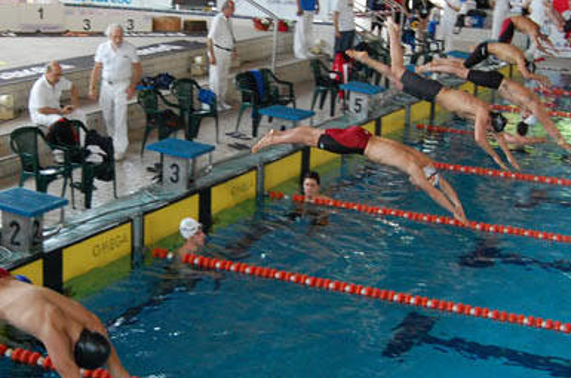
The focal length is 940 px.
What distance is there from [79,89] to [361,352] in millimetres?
6156

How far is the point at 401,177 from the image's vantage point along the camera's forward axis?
10547 mm

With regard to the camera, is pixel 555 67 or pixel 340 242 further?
pixel 555 67

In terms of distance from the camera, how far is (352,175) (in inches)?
414

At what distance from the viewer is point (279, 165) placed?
9752 mm

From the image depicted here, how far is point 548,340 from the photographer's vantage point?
658 cm

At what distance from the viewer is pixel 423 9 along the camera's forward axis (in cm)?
2082

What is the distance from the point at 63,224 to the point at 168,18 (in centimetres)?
997

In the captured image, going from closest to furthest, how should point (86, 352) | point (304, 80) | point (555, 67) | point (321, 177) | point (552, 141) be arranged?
1. point (86, 352)
2. point (321, 177)
3. point (552, 141)
4. point (304, 80)
5. point (555, 67)

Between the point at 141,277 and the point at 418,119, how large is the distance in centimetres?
768

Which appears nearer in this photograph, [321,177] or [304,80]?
[321,177]

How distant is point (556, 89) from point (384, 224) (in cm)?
909

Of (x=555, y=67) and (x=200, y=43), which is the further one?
(x=555, y=67)

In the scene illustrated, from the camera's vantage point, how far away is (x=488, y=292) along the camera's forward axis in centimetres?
735

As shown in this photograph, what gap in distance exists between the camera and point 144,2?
17.6 metres

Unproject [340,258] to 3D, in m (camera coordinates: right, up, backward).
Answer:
(0.46, -0.58, -7.84)

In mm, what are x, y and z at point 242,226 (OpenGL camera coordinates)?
(-391, -337, -8524)

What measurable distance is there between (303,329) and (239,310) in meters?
0.51

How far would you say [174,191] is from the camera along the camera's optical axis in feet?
26.4

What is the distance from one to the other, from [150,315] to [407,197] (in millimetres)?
3950

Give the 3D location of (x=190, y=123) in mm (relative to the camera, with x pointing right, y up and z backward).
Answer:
(-991, 681, -9776)

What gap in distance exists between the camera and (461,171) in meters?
10.9

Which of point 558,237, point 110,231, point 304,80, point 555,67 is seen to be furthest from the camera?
point 555,67
